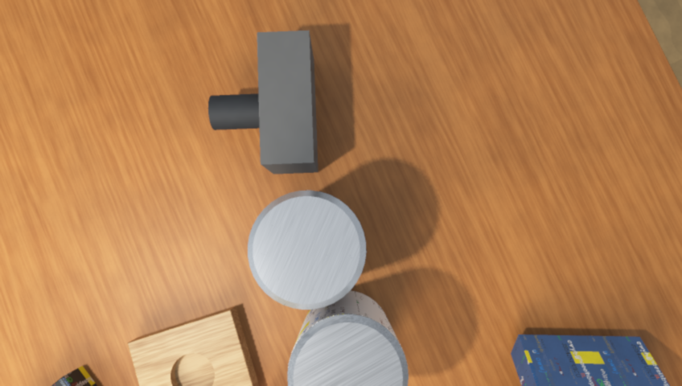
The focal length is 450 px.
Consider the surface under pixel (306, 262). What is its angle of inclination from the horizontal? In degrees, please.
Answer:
0°
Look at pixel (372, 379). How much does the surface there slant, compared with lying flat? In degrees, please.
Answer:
0°
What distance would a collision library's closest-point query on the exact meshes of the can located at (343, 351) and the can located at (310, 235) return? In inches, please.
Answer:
0.3 inches
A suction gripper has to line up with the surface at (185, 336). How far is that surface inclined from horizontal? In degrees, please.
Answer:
0°
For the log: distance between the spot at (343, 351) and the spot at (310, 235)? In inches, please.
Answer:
2.9 inches
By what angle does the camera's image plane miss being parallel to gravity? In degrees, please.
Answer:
86°
